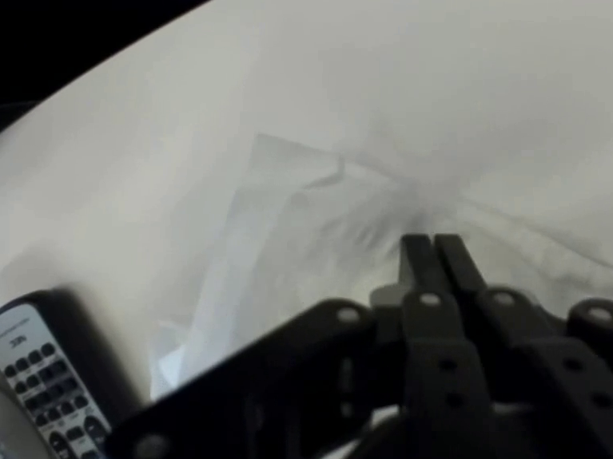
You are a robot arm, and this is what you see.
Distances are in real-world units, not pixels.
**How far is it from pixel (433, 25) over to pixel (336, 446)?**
I get 12.1 cm.

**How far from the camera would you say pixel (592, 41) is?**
It's roughly 15.6 cm from the lens.

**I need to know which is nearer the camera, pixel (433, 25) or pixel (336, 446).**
pixel (336, 446)

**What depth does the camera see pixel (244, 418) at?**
I'd say 9.4 cm.

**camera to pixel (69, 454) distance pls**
About 26.6 cm.

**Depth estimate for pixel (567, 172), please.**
Close to 16.8 cm.

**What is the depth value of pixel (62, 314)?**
25.4 cm from the camera.

